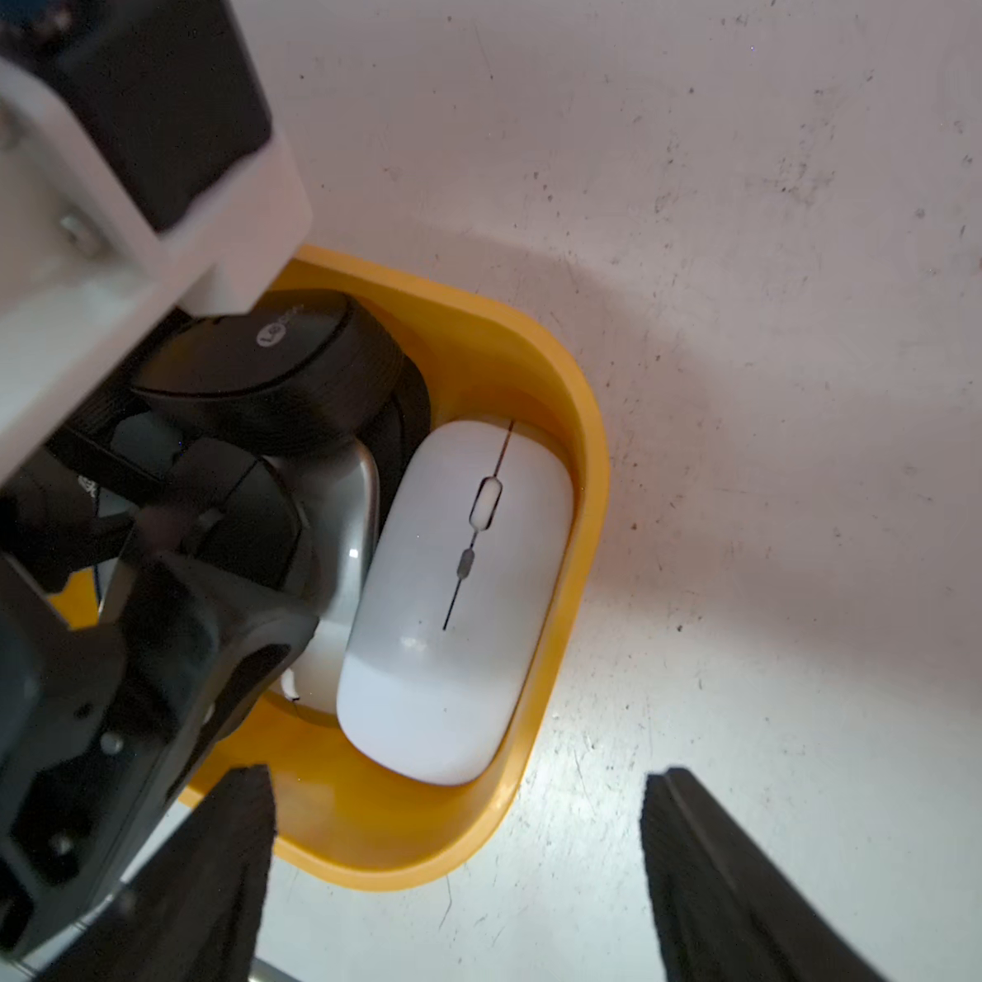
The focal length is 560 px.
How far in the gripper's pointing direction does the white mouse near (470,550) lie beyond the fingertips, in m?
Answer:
about 0.089 m
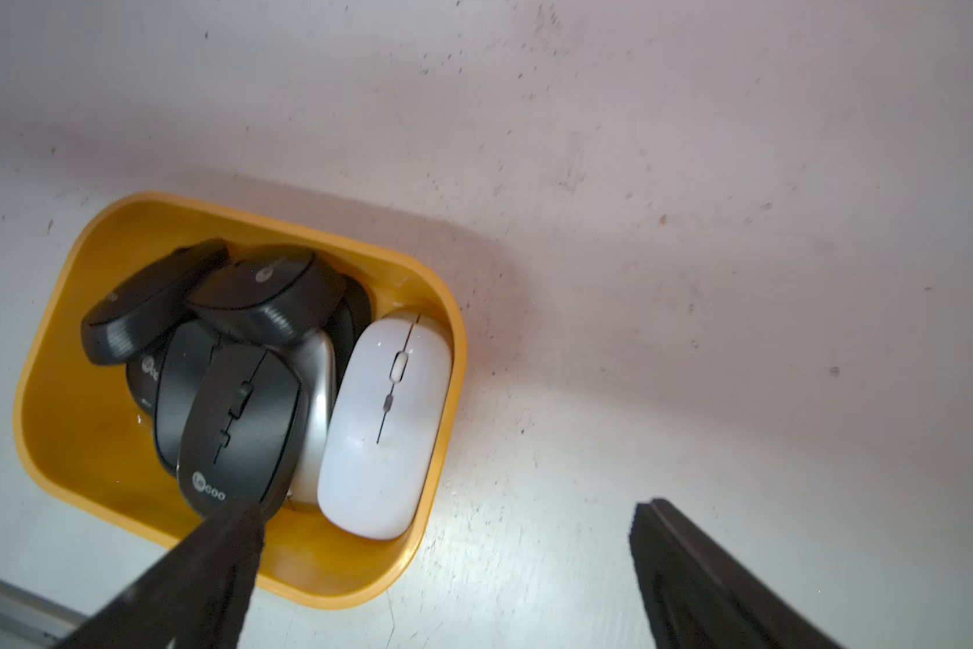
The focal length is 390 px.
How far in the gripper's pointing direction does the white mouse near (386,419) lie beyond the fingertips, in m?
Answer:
about 0.098 m
